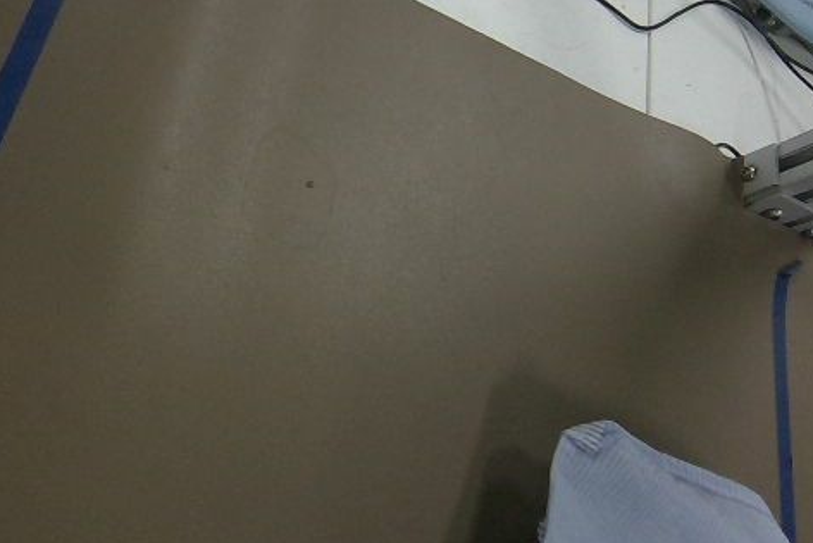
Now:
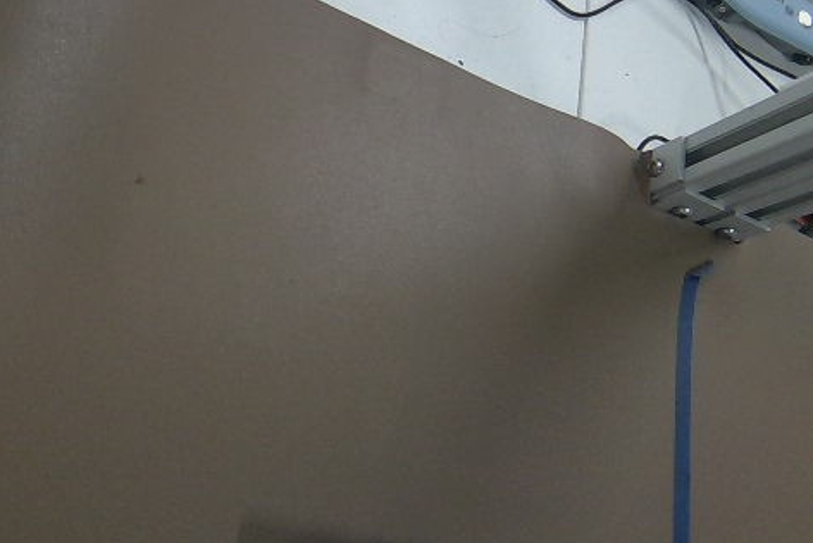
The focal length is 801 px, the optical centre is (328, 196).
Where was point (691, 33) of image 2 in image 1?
[743, 45]
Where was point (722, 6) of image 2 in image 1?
[772, 19]
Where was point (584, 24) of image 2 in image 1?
[648, 37]
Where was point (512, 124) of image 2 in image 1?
[620, 133]
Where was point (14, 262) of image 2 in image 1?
[212, 259]
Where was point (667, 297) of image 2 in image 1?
[762, 294]
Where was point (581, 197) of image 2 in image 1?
[683, 200]
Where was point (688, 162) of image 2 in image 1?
[782, 168]
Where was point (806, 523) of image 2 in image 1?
out of view
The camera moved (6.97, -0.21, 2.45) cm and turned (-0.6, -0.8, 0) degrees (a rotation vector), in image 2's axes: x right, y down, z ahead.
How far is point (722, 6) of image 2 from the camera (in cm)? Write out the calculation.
Same point in image 1: (772, 19)
Lens distortion: small
Corrected for the turn = (772, 19) rotated by (0.6, 0.8, 0) degrees = (788, 9)
Shift in x = 788 - 722 = 66 px
Pixels from centre = 788 - 328 = 460 px
Depth = (focal length * move right - pixels from centre * move ahead) / shift = (801 * 6.97 - 460 * 2.45) / 66 = (5582.97 - 1127) / 66 = 4455.97 / 66 = 67.5 cm
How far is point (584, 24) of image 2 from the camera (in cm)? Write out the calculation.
Same point in image 1: (648, 37)
Lens distortion: small
Corrected for the turn = (648, 37) rotated by (0.6, 0.8, 0) degrees = (662, 27)
Shift in x = 662 - 584 = 78 px
Pixels from centre = 662 - 328 = 334 px
Depth = (focal length * move right - pixels from centre * move ahead) / shift = (801 * 6.97 - 334 * 2.45) / 78 = (5582.97 - 818.3) / 78 = 4764.67 / 78 = 61.1 cm
